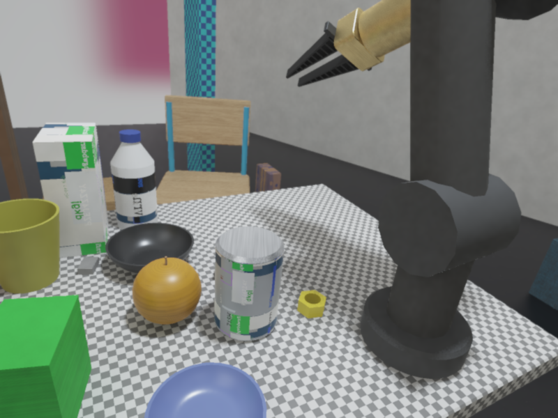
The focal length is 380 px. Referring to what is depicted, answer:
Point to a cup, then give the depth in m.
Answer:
(29, 245), 0.430 m

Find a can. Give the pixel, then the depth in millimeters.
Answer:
(247, 282), 380 millimeters

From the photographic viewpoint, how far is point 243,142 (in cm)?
194.8

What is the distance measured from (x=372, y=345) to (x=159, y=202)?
1.393 meters

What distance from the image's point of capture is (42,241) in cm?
44.1

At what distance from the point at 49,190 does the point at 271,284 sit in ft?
1.056

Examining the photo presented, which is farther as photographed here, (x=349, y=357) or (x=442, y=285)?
(x=349, y=357)

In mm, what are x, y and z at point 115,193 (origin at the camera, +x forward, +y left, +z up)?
(592, 258, 25)

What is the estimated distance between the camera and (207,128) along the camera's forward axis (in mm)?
1912

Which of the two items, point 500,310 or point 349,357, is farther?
point 500,310

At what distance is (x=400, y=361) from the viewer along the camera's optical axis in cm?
38.8

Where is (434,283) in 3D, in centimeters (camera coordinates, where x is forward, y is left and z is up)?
(36.8, -15.3, -7.3)

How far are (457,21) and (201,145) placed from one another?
220.6cm

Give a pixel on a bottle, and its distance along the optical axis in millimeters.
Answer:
(133, 182), 576 millimeters

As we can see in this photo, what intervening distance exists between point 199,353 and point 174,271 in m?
0.091

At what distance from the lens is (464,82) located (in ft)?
1.039

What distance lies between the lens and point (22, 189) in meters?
2.266

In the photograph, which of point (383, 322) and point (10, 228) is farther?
point (10, 228)

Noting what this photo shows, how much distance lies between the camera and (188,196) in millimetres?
1724

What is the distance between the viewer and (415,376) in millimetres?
394

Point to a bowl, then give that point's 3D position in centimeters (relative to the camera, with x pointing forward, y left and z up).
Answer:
(148,244), at (56.7, 19.8, -5.4)
